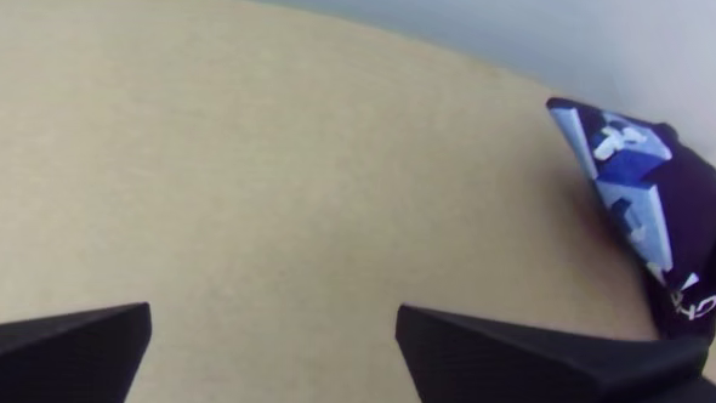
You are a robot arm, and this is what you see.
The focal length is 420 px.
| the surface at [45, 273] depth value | 20.5 centimetres |
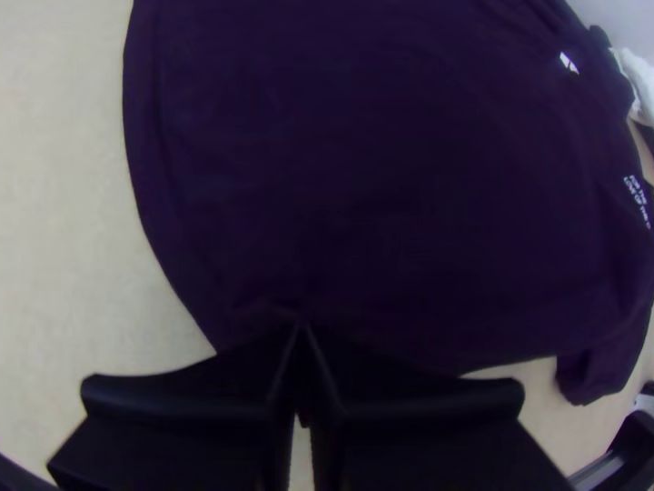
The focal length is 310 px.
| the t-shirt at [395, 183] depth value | 15.7 centimetres |
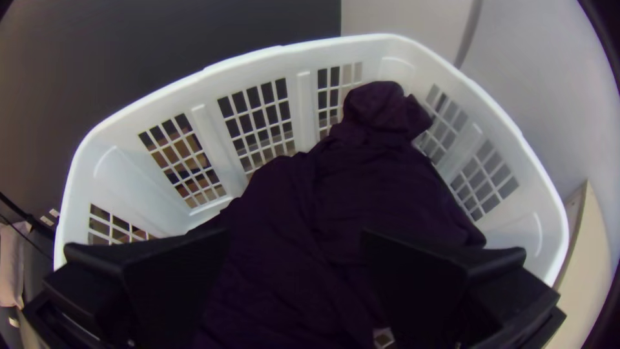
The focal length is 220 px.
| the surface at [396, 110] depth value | 30.9 centimetres |
